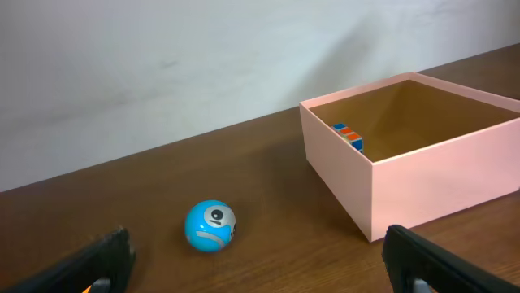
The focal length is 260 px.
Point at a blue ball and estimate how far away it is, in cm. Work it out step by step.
Location: (210, 225)
Opposite edges: (184, 226), (235, 226)
Size in pixels = 235 - 184 = 51 px
Actual size: about 5.6 cm
Depth = focal length * actual size / size in pixels = 260 * 5.6 / 51 = 28.5 cm
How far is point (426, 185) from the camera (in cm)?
25.8
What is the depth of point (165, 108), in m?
0.58
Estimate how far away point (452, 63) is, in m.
0.69
